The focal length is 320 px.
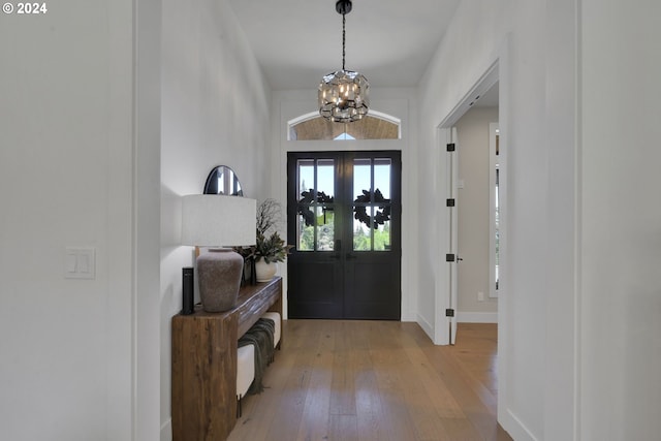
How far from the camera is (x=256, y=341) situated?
238cm

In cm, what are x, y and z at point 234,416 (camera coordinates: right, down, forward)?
(-58, 119, 190)

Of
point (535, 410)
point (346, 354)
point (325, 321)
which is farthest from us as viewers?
point (325, 321)

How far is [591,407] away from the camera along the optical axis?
3.81ft

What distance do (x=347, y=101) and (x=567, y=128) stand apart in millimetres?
1616

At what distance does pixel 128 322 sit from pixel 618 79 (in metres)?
1.97

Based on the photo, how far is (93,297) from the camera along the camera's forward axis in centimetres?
113

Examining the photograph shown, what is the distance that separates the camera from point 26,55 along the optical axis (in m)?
1.15

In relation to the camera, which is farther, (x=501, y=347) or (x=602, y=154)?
(x=501, y=347)

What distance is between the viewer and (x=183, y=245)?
1.85m

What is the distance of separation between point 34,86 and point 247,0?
7.02 ft

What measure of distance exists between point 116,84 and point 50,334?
3.05 ft

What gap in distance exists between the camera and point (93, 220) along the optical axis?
113 centimetres

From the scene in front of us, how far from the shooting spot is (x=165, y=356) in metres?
1.74

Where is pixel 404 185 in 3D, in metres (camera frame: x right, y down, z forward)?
(1.02, -0.49, 4.36)

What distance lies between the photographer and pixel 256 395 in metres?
2.36

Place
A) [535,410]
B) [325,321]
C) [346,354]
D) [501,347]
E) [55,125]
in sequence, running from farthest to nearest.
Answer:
[325,321] > [346,354] > [501,347] > [535,410] > [55,125]

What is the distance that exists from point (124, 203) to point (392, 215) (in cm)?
361

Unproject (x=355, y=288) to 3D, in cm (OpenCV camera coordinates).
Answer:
(35, 94, 433)

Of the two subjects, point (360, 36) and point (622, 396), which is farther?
point (360, 36)

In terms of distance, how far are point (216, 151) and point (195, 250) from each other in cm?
84

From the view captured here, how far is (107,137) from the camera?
113 cm

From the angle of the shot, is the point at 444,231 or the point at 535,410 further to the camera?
the point at 444,231
